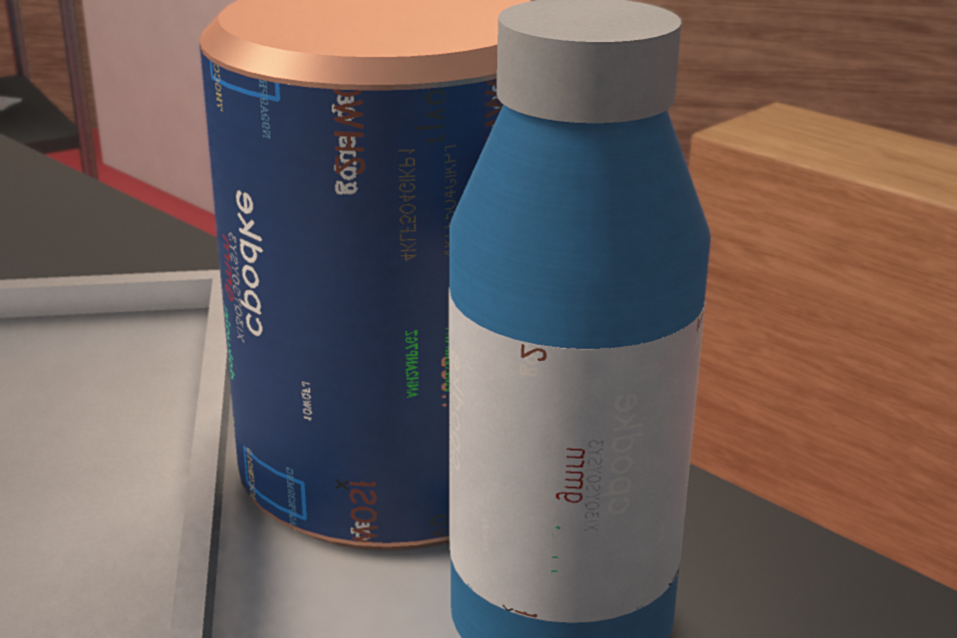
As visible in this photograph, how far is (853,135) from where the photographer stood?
1645 mm

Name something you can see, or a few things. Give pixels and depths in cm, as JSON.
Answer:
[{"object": "can", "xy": [345, 249], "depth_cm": 24.7}]

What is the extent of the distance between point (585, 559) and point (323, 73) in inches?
3.93

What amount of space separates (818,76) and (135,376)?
2.582m

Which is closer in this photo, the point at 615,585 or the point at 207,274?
the point at 615,585

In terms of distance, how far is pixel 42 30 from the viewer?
3.130 m

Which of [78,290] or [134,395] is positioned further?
[78,290]

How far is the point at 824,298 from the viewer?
1.587 m

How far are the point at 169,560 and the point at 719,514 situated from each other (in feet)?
0.404

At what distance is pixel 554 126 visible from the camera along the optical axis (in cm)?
20.8

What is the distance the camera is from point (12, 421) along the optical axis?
1.067ft

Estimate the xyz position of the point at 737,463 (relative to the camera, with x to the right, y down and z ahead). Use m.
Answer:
(0.355, 0.197, 1.774)

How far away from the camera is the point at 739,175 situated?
161.8 centimetres

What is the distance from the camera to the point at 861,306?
61.14 inches

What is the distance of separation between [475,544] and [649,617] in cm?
3.7

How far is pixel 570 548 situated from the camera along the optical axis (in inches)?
9.16

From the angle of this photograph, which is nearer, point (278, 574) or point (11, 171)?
point (278, 574)

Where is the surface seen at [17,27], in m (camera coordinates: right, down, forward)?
(-0.578, -0.365, 1.621)
